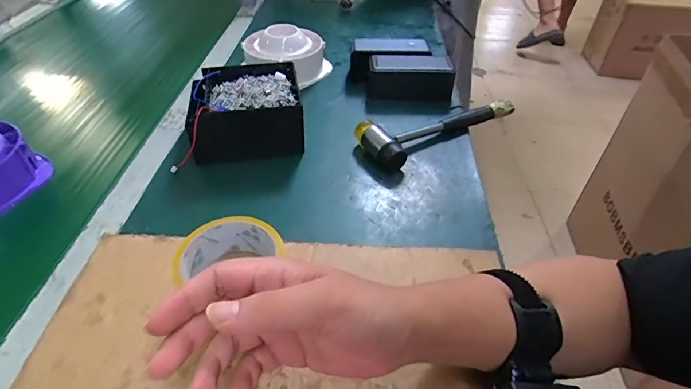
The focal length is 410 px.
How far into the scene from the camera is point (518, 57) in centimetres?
228.4

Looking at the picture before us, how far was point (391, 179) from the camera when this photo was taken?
0.501m

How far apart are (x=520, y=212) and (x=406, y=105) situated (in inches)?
41.07

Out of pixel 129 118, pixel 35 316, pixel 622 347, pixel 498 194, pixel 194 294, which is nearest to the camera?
pixel 194 294

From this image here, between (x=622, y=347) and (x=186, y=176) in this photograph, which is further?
(x=186, y=176)

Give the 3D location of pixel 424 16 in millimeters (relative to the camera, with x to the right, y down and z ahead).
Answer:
(172, -388, 892)

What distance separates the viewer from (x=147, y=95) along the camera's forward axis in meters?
1.170

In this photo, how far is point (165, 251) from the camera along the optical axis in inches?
15.93

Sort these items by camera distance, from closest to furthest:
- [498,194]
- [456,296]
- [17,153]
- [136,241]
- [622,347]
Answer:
1. [456,296]
2. [622,347]
3. [136,241]
4. [17,153]
5. [498,194]

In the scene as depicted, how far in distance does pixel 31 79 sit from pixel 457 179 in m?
0.988

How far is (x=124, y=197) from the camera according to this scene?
0.475 meters

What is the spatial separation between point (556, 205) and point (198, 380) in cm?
145.4

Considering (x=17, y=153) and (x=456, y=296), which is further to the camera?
(x=17, y=153)

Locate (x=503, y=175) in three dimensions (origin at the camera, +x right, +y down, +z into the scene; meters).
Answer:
(0.611, -0.073, 1.586)

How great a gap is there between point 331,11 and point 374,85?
359 millimetres

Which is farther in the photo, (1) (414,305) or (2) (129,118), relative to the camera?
(2) (129,118)

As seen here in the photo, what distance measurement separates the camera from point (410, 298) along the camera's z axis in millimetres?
259

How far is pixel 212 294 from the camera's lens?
0.826ft

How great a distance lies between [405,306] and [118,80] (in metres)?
1.168

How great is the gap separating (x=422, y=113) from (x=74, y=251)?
474mm

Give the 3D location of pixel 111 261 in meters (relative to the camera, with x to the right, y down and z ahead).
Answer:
(-0.222, 0.063, 0.397)

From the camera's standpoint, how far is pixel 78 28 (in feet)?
3.344

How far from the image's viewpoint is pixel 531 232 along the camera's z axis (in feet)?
4.812
